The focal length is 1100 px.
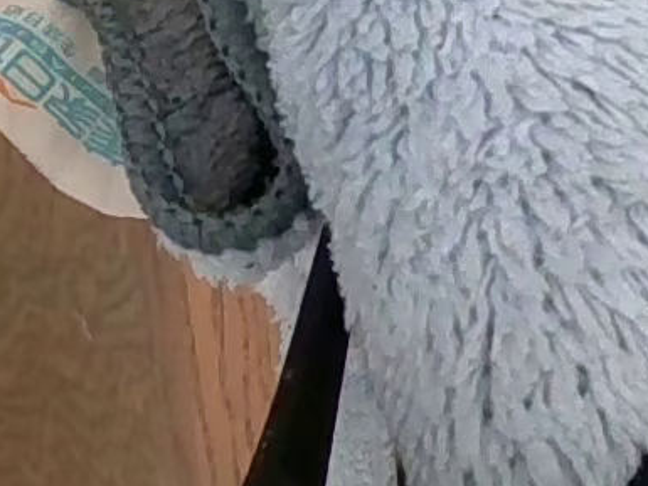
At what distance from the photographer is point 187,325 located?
0.529m

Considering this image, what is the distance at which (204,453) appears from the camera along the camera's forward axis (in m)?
0.559

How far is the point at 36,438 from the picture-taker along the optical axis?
56.0cm

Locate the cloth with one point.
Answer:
[601,24]

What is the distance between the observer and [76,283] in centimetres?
52.2

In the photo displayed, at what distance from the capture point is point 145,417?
1.810ft
